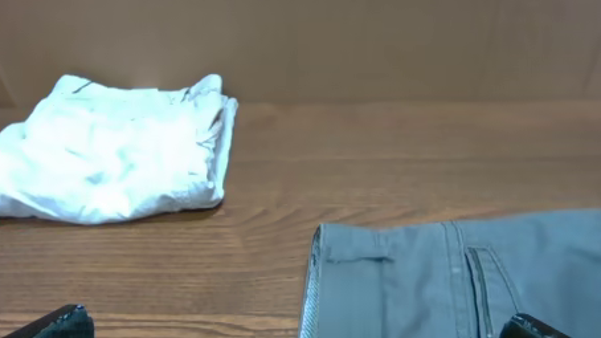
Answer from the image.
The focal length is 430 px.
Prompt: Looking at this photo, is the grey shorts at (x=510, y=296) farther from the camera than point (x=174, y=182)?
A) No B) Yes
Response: A

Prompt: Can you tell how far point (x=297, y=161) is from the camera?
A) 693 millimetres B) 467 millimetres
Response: B

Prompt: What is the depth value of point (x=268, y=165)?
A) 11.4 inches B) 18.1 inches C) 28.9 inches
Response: B

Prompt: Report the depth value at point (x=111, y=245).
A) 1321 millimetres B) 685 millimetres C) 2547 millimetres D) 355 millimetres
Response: D

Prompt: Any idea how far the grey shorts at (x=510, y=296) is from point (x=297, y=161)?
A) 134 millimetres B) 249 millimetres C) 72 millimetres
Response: B

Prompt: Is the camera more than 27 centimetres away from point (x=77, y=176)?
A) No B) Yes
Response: B

